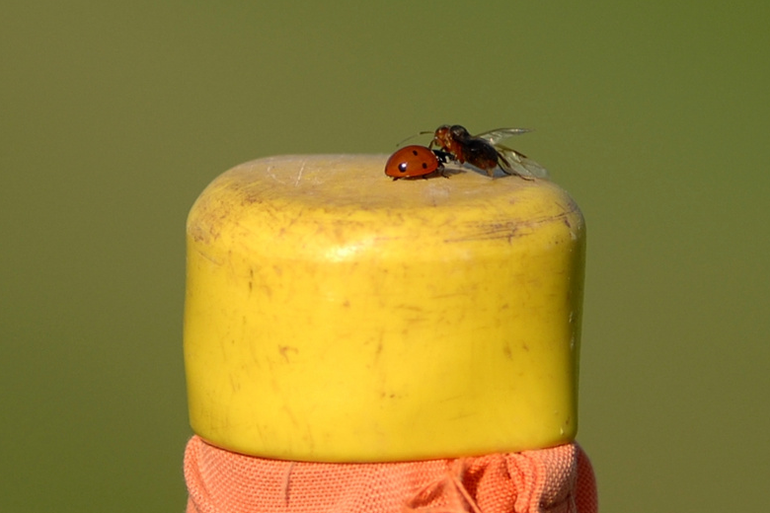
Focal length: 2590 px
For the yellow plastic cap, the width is 4.0 centimetres.
